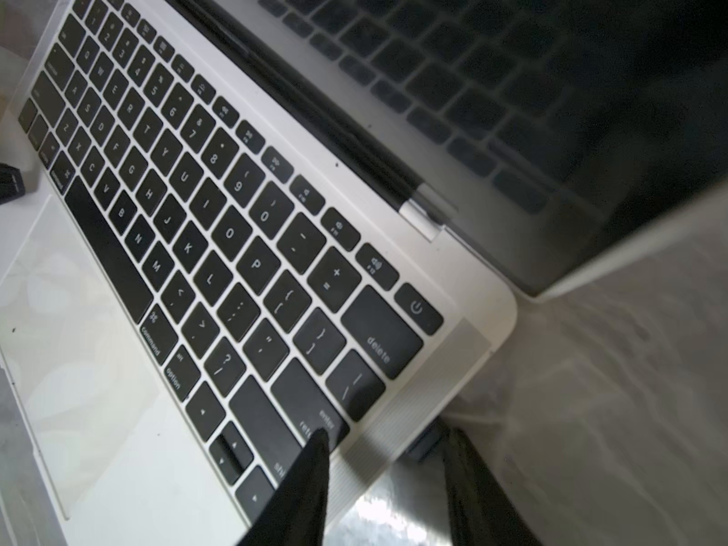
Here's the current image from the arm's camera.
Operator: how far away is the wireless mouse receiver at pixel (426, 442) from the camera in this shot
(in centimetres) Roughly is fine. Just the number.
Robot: 9
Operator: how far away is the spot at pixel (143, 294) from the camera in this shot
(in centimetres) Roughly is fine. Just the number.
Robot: 15
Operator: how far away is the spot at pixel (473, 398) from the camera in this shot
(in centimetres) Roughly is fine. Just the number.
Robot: 9
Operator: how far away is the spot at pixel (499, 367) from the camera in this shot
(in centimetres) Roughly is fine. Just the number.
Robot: 9
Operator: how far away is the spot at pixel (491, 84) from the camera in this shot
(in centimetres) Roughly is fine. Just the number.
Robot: 9
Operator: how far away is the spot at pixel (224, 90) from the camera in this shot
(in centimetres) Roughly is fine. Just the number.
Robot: 13
